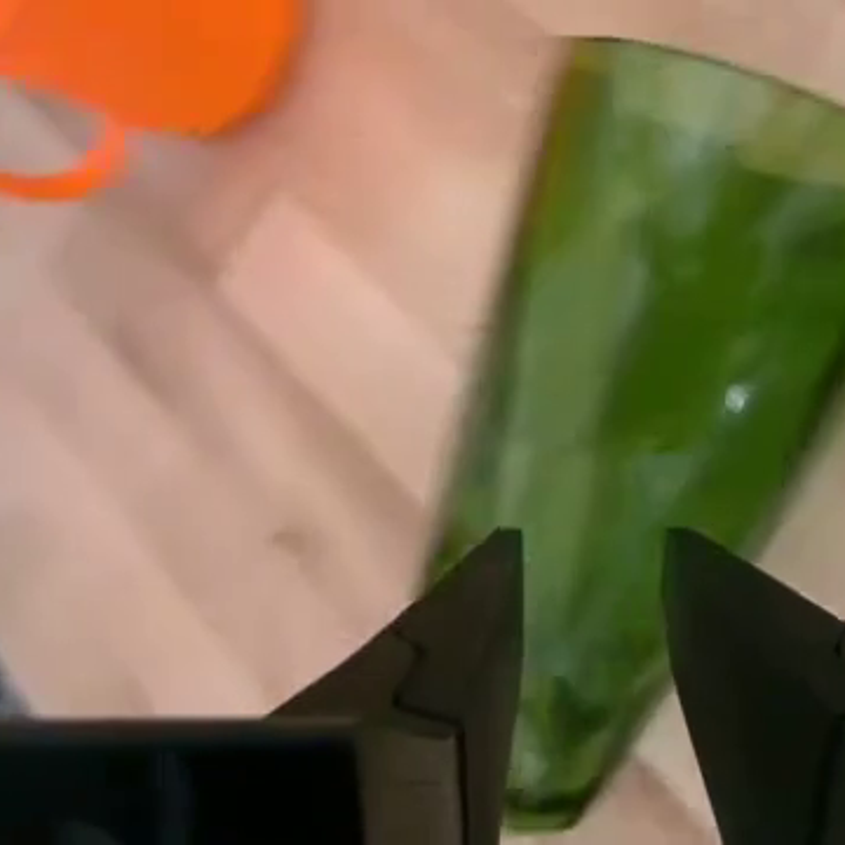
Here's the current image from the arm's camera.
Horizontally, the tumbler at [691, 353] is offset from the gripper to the right.
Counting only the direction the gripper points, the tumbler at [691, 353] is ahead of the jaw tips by 4 cm.
